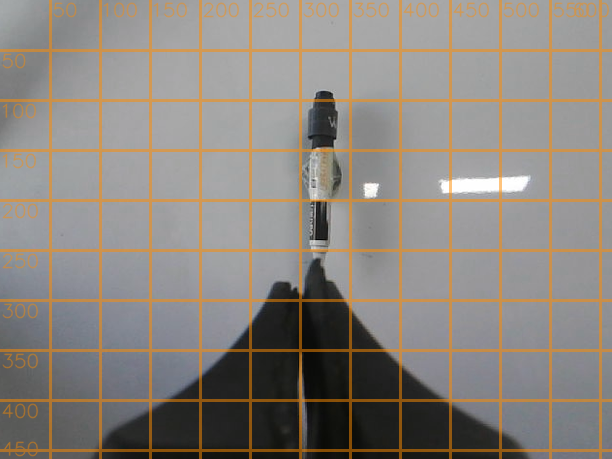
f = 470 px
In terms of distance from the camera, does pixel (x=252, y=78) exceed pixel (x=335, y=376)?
yes

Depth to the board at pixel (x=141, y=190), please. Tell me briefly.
Looks like 369 mm.

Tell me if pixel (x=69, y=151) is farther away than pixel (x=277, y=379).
yes

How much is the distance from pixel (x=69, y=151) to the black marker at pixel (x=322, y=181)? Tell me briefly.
About 202 mm apart.

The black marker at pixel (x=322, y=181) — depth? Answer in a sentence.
The depth is 340 mm.

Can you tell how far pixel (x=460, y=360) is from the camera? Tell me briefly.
354 mm, roughly.

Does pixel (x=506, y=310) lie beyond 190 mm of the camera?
yes

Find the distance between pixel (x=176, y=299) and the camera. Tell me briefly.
Around 366 mm.

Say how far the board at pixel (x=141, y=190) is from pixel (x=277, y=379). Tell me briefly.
Straight line: 322 mm.

